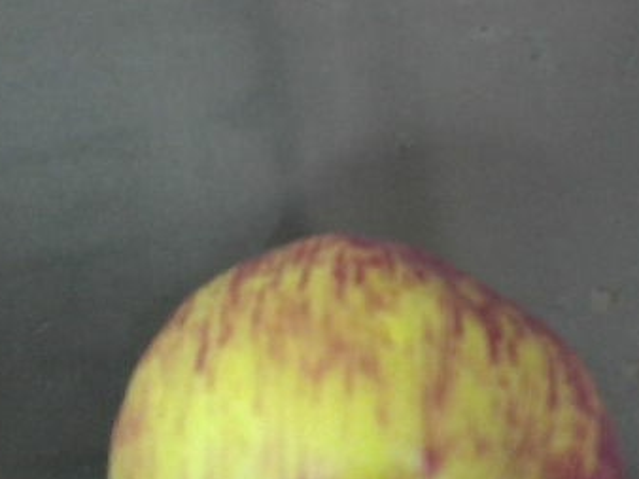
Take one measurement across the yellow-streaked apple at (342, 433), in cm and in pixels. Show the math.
Real size ~ 6.3 cm
Edge pixels: (114, 433), (613, 433)
Apparent size = 613 - 114 = 499 px
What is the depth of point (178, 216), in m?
0.155
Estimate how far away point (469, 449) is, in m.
0.097
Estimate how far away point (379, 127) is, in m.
0.151
